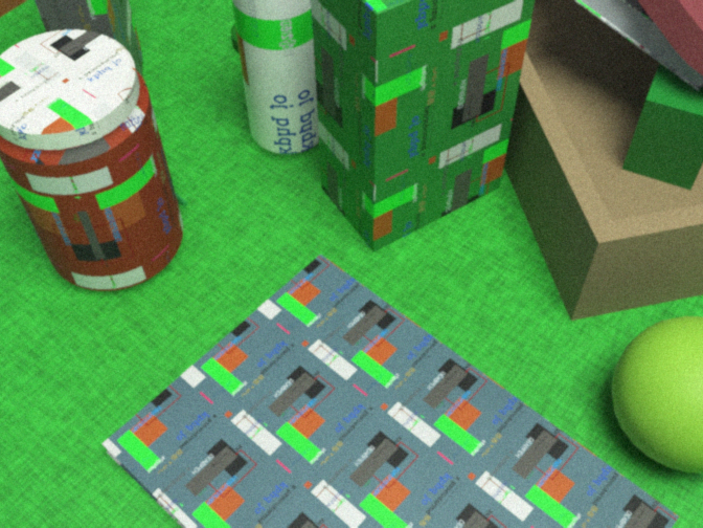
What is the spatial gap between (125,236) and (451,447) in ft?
0.702

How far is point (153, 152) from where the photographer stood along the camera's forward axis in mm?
475

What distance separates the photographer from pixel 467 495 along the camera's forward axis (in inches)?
17.34

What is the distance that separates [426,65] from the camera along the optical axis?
0.445m

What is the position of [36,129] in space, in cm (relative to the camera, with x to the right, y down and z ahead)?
(-15.2, -6.5, 42.2)

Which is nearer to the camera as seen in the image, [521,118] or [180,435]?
[180,435]

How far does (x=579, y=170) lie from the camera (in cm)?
48.4

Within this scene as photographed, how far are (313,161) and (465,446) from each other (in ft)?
0.755

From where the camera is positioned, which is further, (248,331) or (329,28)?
(248,331)

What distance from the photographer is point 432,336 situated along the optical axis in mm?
497

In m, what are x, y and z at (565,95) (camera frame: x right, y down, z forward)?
(0.153, -0.120, 0.623)

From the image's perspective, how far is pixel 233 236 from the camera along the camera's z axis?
555mm

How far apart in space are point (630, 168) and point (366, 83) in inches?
8.83

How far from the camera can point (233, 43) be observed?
0.656m

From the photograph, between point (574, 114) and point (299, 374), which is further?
point (574, 114)

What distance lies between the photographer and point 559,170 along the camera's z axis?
49.0cm

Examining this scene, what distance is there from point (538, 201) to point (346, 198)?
0.118 meters
